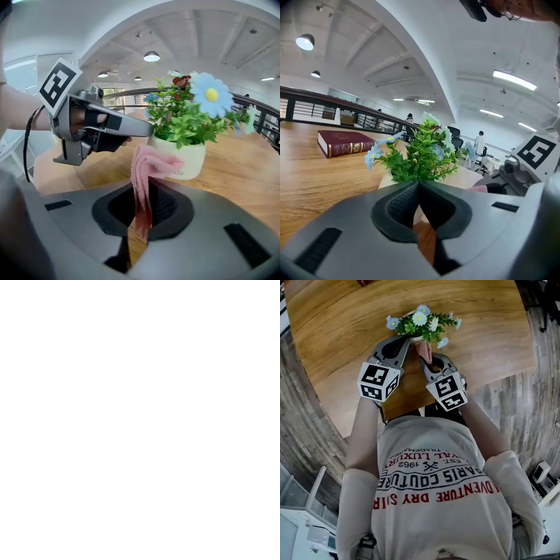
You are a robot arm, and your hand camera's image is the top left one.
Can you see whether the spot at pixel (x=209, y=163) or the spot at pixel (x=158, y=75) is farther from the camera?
spot at pixel (x=158, y=75)

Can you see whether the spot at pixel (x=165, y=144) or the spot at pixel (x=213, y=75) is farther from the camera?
spot at pixel (x=213, y=75)

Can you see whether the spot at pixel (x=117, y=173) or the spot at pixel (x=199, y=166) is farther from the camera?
spot at pixel (x=117, y=173)

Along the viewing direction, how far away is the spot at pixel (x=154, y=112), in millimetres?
157

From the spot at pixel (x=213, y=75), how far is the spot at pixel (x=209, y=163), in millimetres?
6194

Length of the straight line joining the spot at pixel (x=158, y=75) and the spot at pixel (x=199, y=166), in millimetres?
6227

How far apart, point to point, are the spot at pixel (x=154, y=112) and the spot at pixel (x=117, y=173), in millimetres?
148

